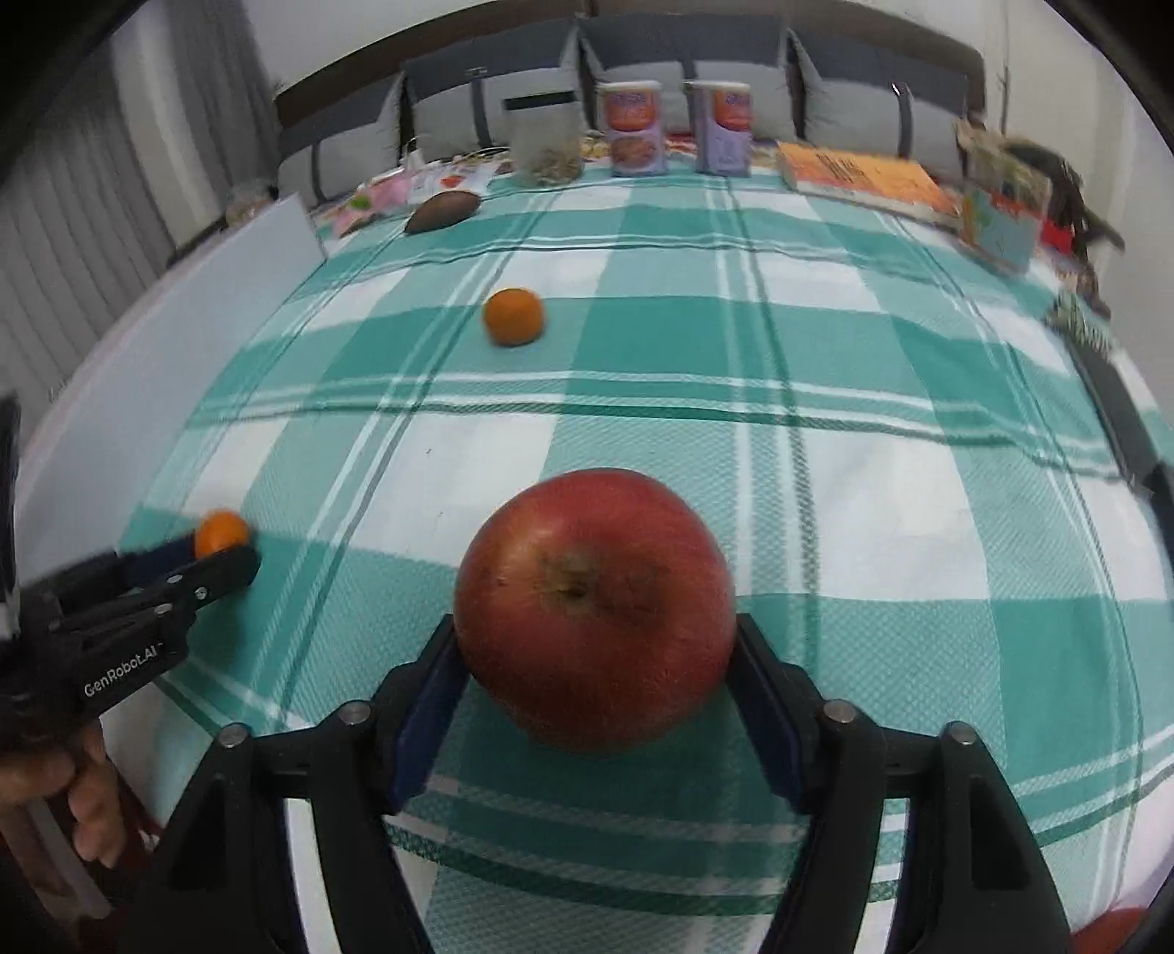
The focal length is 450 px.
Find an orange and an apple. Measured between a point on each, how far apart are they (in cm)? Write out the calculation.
Orange: at (515, 316), depth ≈ 21.0 cm
Apple: at (593, 607), depth ≈ 8.4 cm
Difference in the image plane ≈ 12.0 cm
Depth difference = 21.0 - 8.4 = 12.6 cm
Distance = √(difference in the image plane² + depth difference²) = √(12.0² + 12.6²) = 17.4 cm
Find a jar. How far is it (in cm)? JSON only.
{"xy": [548, 120], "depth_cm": 35.7}
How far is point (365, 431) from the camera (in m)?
0.205
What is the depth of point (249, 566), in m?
0.157
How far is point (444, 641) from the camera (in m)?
0.095
